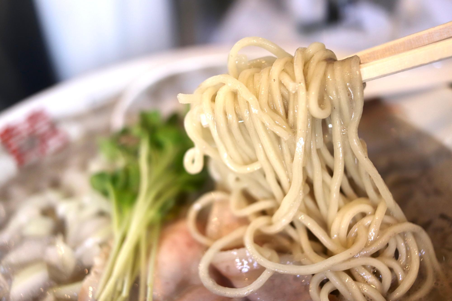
Measured from the camera, the white onion piece at x=38, y=227 is 12cm away.
